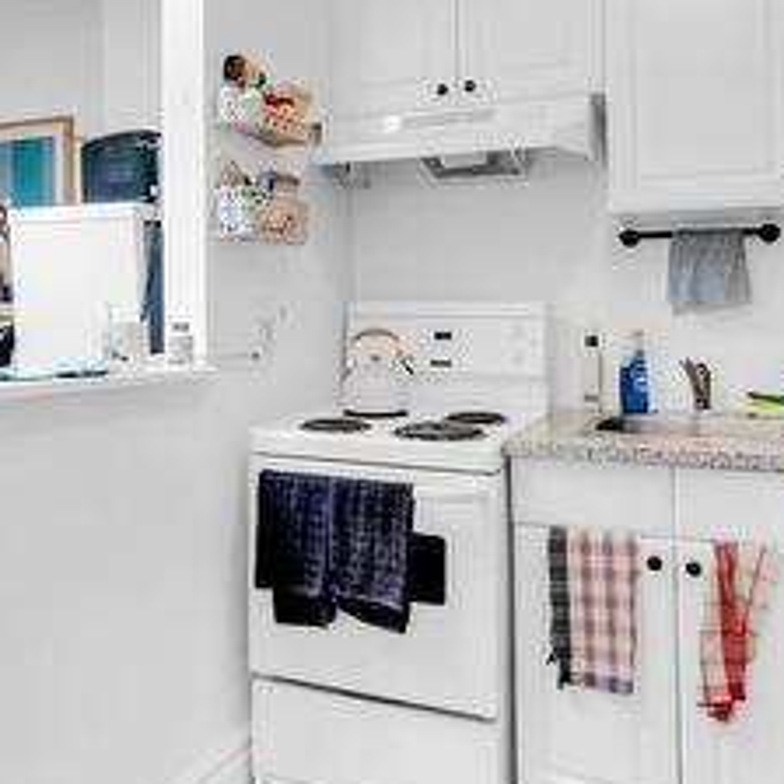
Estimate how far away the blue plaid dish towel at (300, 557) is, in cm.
221.9
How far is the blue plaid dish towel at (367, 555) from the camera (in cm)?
212.2
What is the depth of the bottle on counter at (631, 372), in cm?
257.8
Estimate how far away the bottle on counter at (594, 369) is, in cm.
264.5
